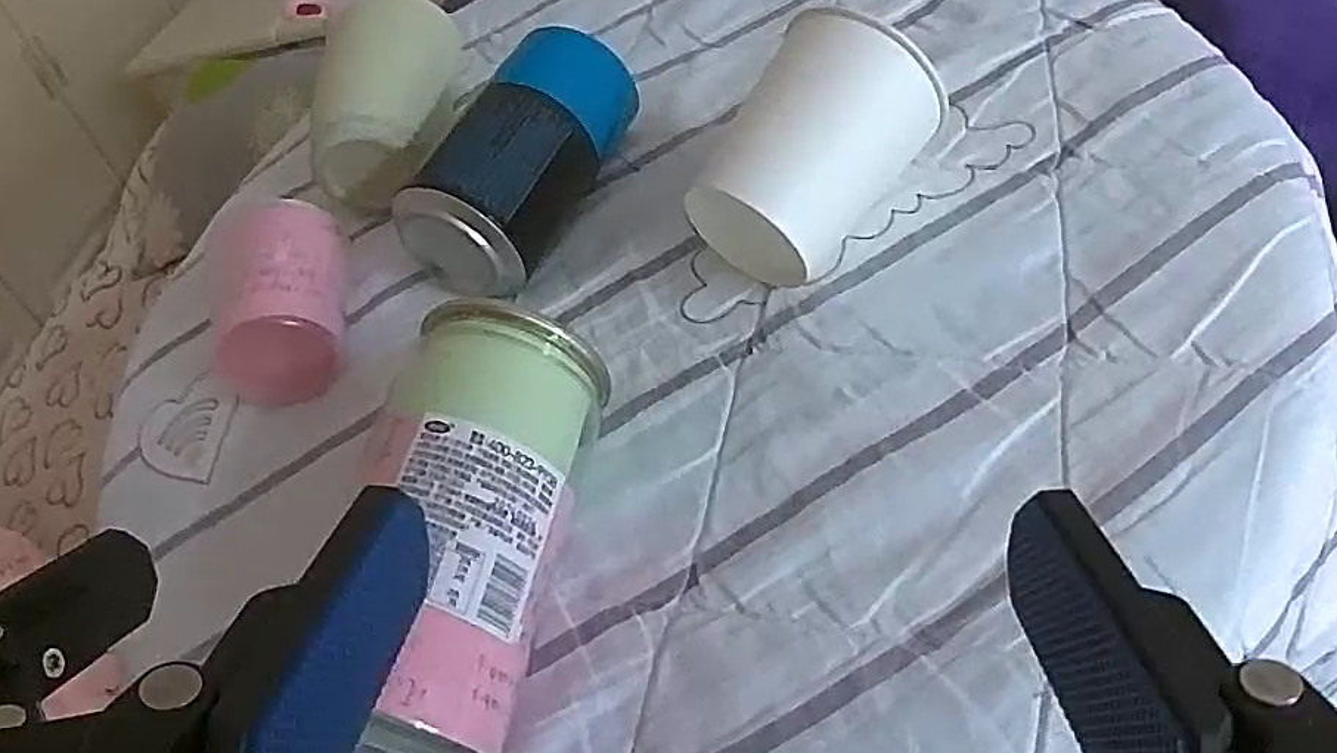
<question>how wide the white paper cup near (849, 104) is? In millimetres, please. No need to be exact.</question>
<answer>60 millimeters</answer>
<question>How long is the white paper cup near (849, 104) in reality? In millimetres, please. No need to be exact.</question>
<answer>103 millimeters</answer>
